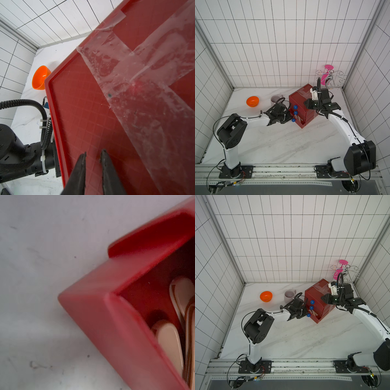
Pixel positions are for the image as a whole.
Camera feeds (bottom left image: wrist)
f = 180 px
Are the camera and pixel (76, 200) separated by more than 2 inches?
Yes.
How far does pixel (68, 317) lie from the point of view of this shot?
4.5 inches.
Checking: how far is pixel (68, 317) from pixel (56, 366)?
1.0 inches.
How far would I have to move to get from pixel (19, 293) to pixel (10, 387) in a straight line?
1.7 inches.
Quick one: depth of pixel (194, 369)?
4.6 inches.
